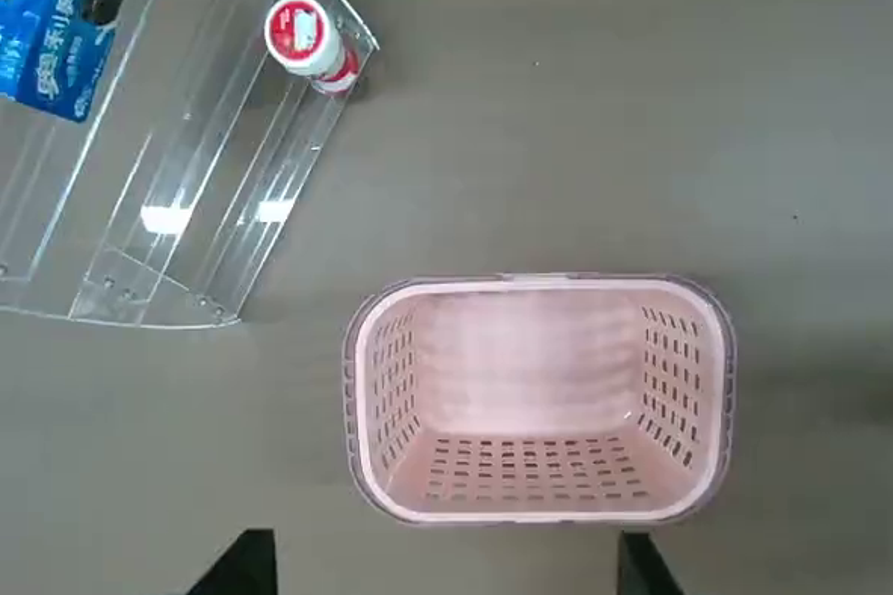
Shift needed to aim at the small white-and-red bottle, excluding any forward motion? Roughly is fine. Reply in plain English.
0.13 m to the left and 0.25 m up in the tool frame.
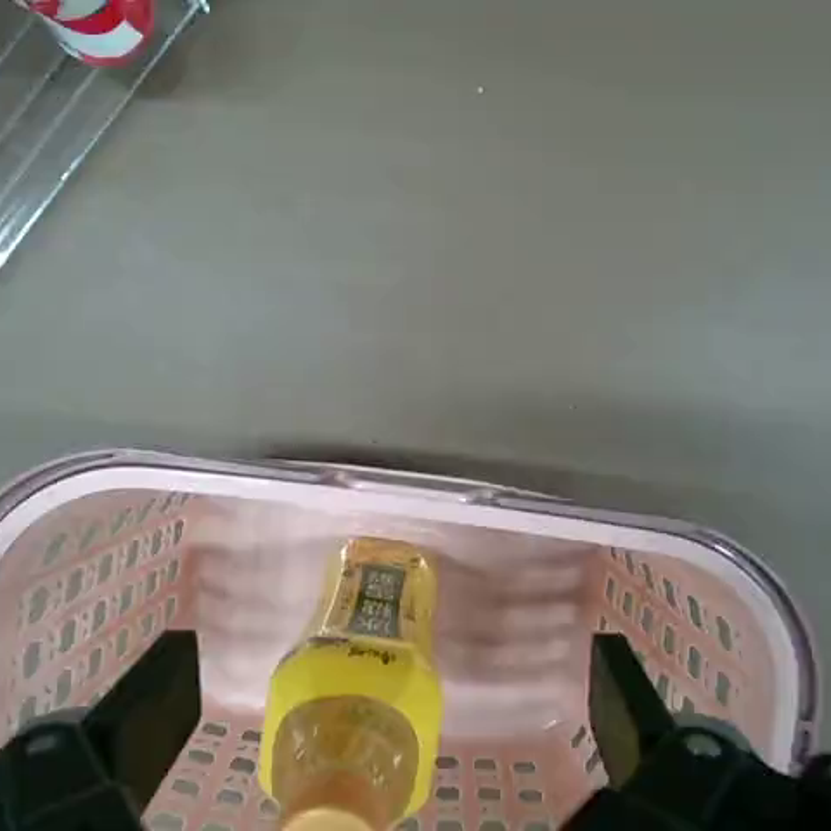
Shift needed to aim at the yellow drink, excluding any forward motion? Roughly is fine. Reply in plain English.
0.02 m to the left and 0.04 m down in the tool frame.
